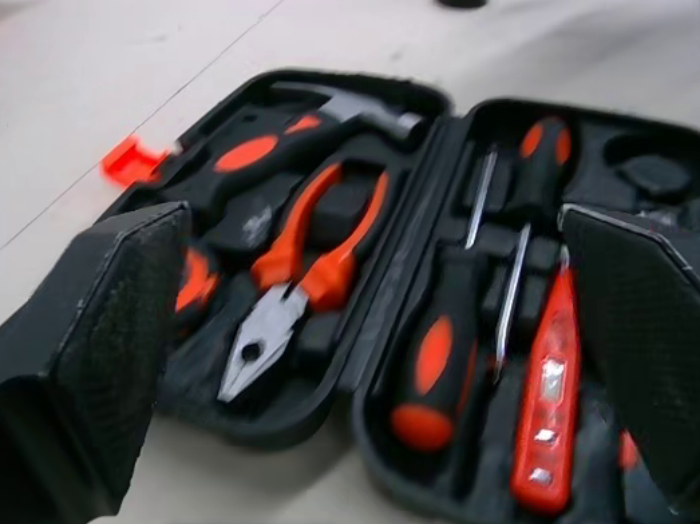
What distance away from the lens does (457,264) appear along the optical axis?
0.232 m

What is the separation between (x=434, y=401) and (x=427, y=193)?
112 millimetres

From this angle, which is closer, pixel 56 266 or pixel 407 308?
pixel 56 266

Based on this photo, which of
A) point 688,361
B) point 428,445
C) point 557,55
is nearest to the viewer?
point 688,361

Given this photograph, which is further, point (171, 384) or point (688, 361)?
point (171, 384)

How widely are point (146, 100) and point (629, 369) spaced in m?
0.407

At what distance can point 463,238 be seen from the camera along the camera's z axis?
0.247 meters

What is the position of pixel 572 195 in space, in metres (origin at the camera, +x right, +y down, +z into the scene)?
(0.114, -0.034, 0.268)

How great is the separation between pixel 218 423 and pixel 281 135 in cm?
16.6

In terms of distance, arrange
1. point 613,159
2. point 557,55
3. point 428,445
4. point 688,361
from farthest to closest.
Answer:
1. point 557,55
2. point 613,159
3. point 428,445
4. point 688,361

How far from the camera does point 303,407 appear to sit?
0.194 metres

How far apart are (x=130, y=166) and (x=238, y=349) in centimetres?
14.2

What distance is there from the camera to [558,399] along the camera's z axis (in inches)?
7.55

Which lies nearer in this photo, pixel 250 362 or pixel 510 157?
pixel 250 362

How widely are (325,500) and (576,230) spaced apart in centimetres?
15.0

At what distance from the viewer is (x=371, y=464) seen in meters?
0.178

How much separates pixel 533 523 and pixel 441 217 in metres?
0.137

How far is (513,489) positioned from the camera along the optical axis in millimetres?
176

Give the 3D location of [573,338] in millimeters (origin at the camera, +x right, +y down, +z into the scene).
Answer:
(89, 31, 208)

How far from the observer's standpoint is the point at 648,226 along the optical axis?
0.076m

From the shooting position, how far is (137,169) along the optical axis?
0.943ft

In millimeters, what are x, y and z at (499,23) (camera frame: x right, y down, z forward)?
(134, -214, 464)

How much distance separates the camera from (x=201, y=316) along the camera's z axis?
0.727 ft
